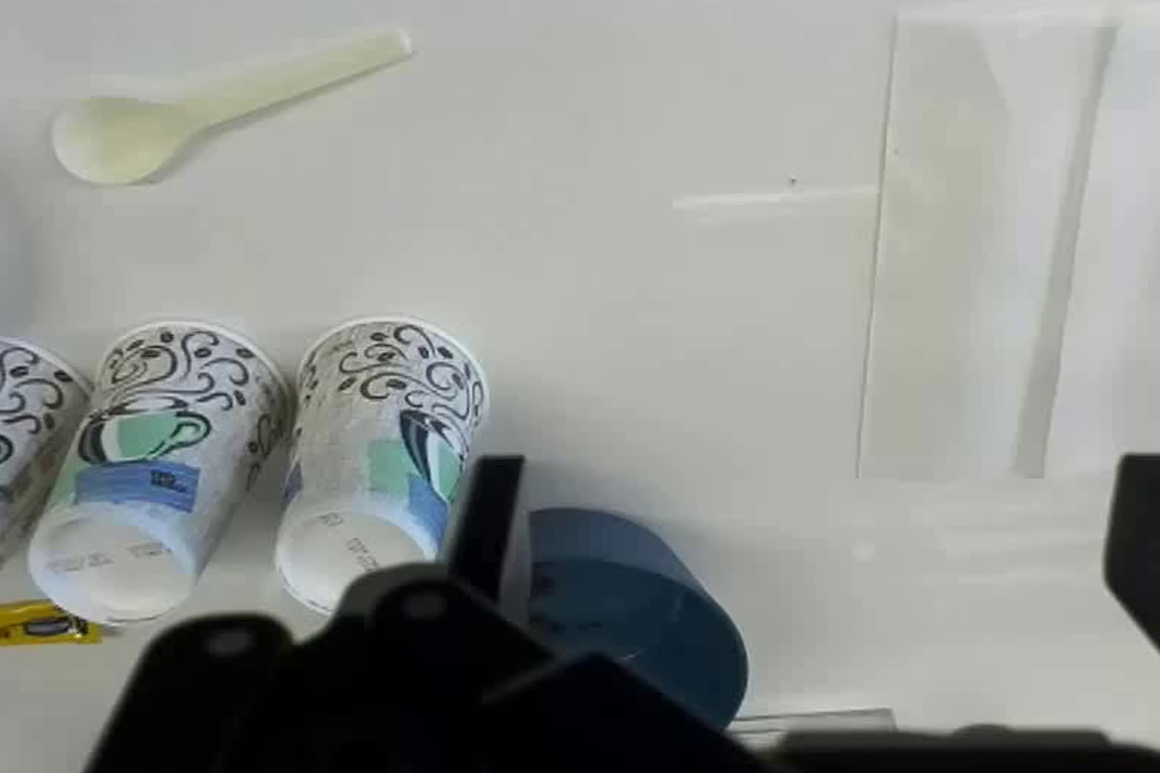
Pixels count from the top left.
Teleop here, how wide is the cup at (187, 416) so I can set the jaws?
6.9 centimetres.
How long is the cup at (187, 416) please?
13.5 centimetres.
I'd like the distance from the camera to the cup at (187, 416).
45.2 centimetres.
